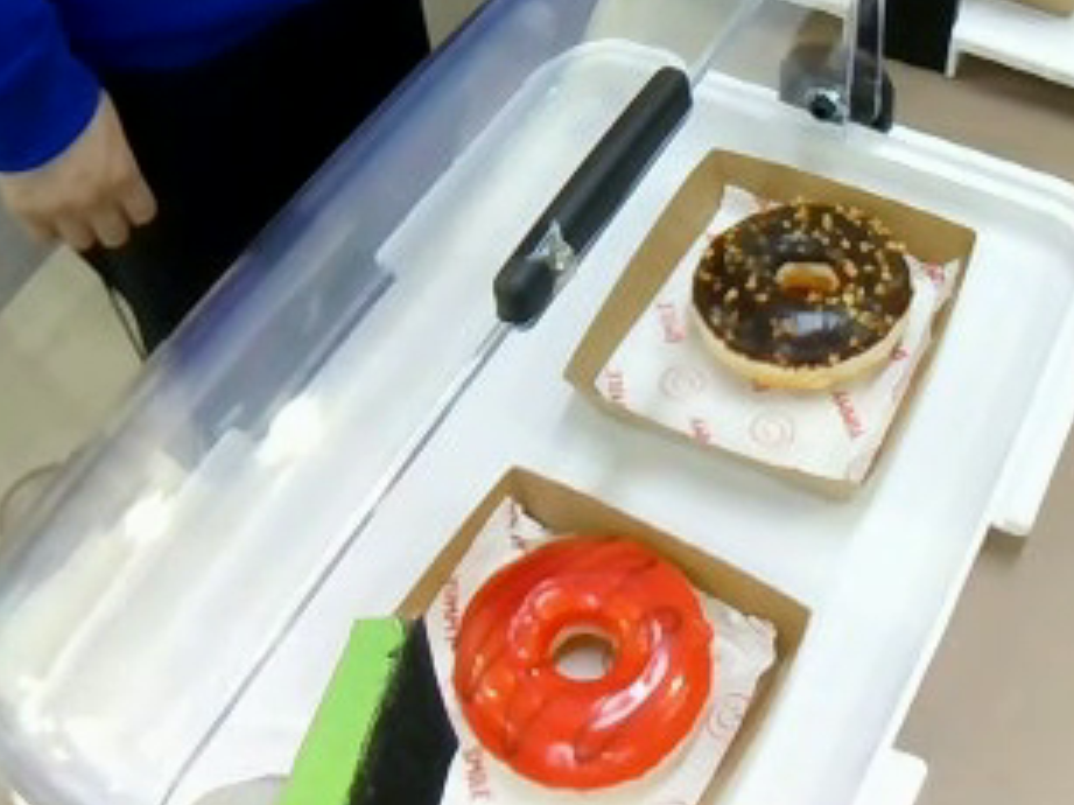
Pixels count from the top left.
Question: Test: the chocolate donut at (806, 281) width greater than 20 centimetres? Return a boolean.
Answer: False

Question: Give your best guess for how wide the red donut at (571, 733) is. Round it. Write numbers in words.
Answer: Nine centimetres.

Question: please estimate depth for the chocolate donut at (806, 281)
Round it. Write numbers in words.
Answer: Fifty-four centimetres.

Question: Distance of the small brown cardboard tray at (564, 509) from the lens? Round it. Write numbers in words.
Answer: Forty-seven centimetres.

